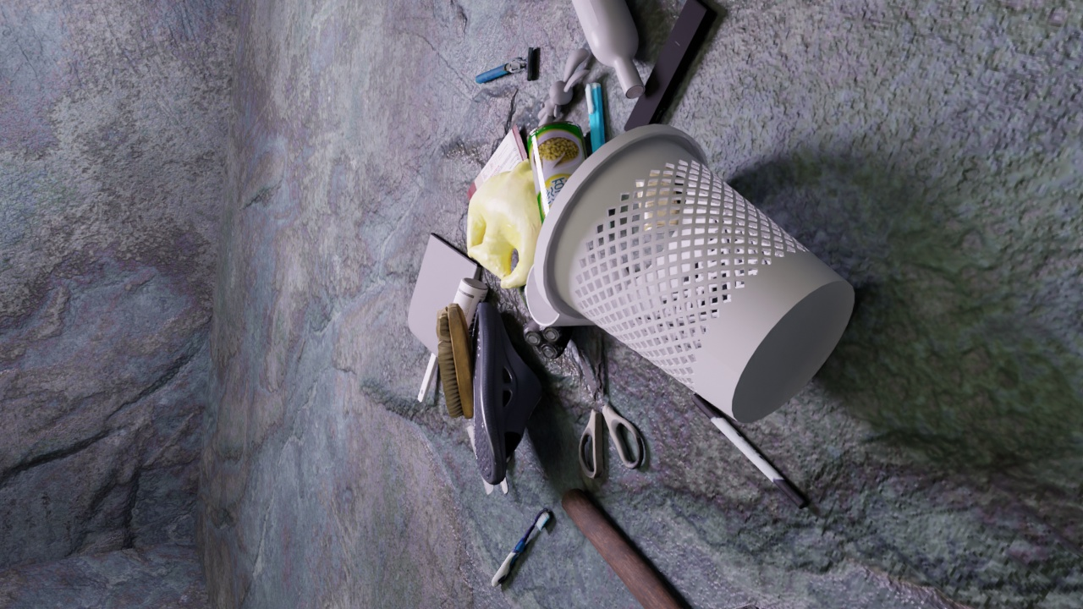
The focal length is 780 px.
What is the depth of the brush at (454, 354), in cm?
108.3
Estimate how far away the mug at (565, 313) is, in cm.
86.1
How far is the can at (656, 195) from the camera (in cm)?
77.8
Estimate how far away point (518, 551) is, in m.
1.019
